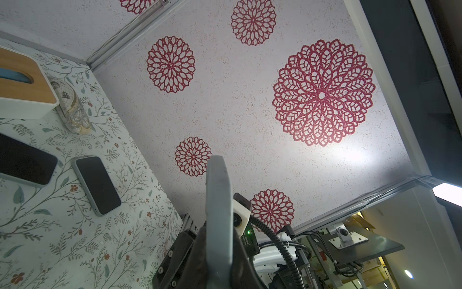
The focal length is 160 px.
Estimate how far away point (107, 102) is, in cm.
62.2
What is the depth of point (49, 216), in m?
0.31
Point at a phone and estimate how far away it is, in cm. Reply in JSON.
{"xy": [89, 167], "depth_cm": 41.8}
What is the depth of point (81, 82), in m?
0.55
